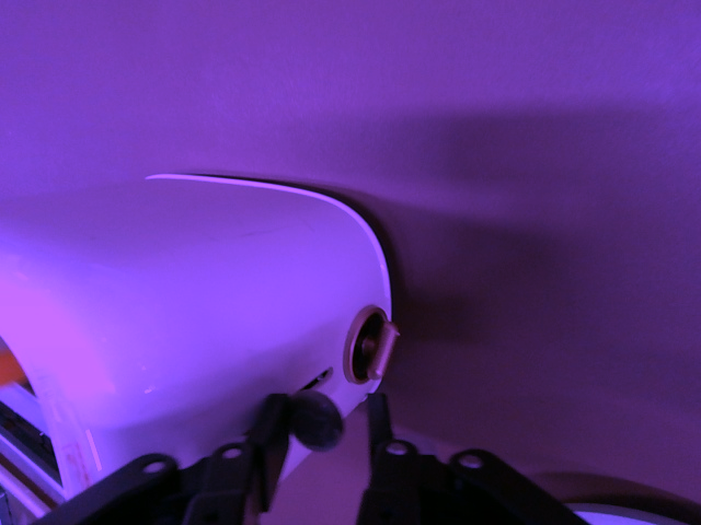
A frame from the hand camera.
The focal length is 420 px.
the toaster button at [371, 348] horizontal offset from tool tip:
Right by 17 millimeters
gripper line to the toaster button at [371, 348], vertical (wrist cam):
Up by 6 millimeters
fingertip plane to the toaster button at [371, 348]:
49 millimeters
